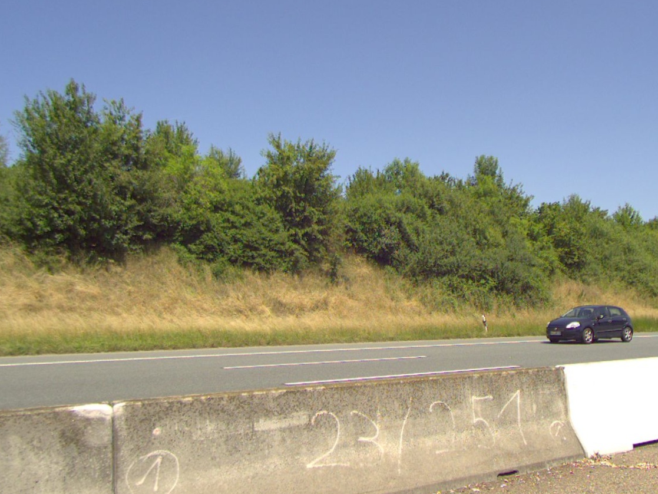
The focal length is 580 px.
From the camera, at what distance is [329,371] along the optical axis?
464 inches

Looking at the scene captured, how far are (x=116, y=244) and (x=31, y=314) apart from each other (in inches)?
244

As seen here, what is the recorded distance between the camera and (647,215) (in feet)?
207

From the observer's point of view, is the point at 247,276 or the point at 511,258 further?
the point at 511,258

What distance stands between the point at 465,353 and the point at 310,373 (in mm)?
5875

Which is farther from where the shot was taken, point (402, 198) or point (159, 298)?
point (402, 198)

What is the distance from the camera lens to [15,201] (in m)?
24.3

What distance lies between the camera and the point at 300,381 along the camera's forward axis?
10119mm

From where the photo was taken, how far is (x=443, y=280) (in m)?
32.5

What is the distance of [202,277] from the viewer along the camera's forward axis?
27398mm

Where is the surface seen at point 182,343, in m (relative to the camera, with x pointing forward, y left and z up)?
(20.06, 5.05, -3.22)

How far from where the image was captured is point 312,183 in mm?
32447

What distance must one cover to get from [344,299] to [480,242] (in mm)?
11211

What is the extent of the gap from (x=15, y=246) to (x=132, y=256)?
477 centimetres

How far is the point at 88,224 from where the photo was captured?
83.9 ft

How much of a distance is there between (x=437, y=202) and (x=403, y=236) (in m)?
3.57

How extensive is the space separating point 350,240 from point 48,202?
1797 cm

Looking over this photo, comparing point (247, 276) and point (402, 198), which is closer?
point (247, 276)

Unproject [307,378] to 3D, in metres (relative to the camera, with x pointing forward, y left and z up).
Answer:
(10.67, 0.39, -2.34)

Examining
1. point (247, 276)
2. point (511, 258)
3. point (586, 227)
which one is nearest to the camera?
point (247, 276)

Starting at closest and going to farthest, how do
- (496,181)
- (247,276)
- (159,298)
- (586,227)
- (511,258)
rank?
(159,298)
(247,276)
(511,258)
(586,227)
(496,181)

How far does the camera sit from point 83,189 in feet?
89.6

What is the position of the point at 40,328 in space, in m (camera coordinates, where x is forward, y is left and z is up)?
(18.48, 9.10, -2.47)
